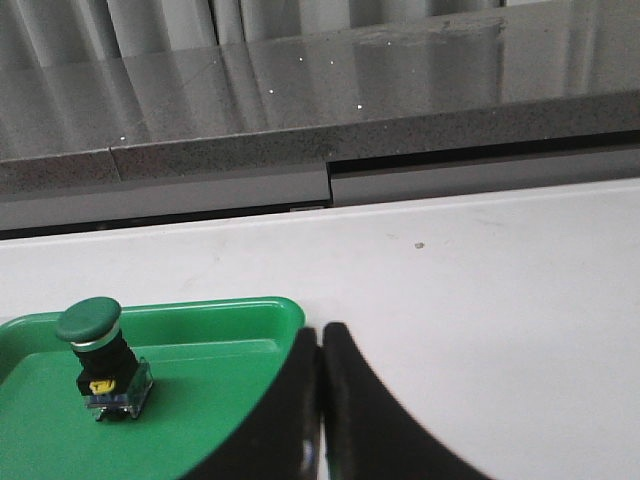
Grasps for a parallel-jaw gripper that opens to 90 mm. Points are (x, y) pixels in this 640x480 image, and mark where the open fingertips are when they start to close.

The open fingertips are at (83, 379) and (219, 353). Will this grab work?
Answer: No

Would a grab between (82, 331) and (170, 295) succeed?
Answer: No

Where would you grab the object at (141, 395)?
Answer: [[53, 378], [151, 330]]

